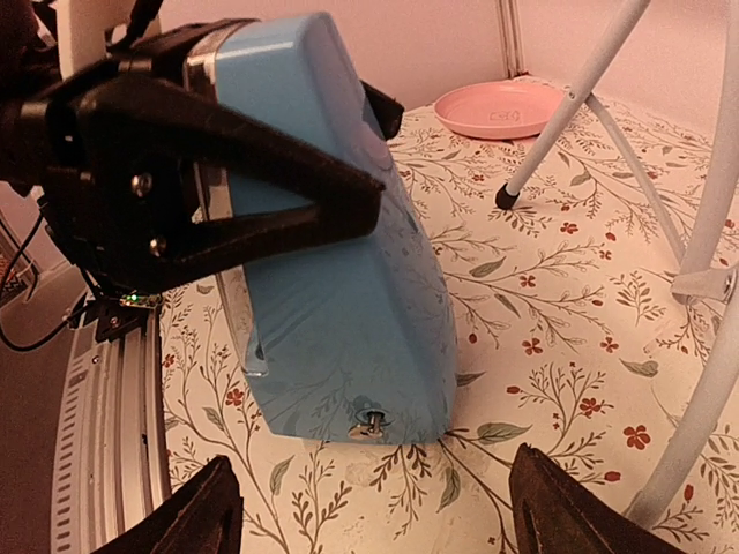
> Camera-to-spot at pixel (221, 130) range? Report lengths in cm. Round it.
8 centimetres
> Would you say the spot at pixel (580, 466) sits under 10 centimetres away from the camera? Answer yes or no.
no
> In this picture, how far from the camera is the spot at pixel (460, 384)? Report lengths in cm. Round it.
24 centimetres
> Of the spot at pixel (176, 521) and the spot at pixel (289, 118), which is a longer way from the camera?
the spot at pixel (289, 118)
